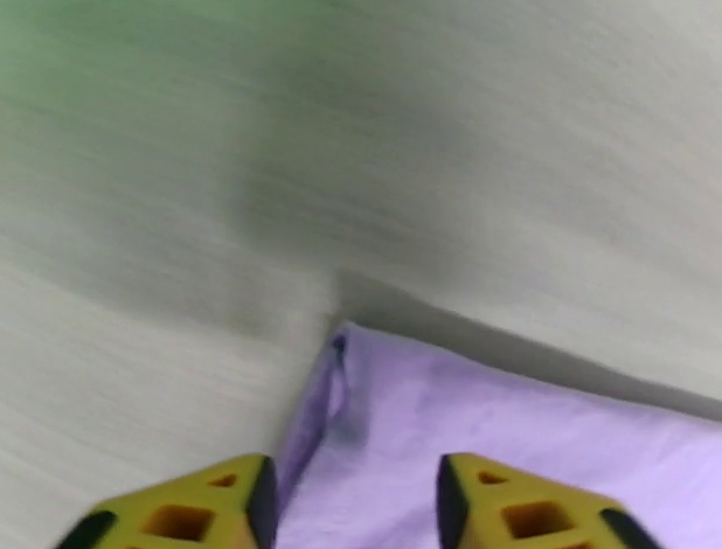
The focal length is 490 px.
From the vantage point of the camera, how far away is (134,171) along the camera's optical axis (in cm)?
9.8

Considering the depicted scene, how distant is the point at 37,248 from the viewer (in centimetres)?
10.1

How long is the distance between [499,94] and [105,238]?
9.6cm

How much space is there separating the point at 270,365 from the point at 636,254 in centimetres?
10.1

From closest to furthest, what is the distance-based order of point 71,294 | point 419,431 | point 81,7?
point 81,7
point 71,294
point 419,431

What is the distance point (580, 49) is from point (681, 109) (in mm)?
38

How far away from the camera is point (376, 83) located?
0.320 ft

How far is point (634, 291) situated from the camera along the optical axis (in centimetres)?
12.2

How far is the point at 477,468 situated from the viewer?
3.25 inches

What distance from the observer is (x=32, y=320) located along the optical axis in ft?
0.353

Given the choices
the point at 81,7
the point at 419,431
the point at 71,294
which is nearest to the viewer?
the point at 81,7

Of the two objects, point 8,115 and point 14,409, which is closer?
point 8,115

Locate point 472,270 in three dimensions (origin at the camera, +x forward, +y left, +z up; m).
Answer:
(0.114, -0.026, 0.001)

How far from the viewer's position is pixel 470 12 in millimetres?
94

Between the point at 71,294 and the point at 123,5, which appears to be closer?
the point at 123,5

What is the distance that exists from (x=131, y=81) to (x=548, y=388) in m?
0.132

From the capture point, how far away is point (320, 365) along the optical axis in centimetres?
11.9

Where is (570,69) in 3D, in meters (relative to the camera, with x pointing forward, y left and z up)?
(0.100, -0.050, 0.047)

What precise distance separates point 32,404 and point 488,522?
0.127 metres

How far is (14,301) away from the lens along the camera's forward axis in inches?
4.15

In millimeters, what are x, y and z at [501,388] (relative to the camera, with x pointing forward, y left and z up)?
(127, -38, -31)

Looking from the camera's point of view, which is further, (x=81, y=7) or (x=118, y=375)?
(x=118, y=375)
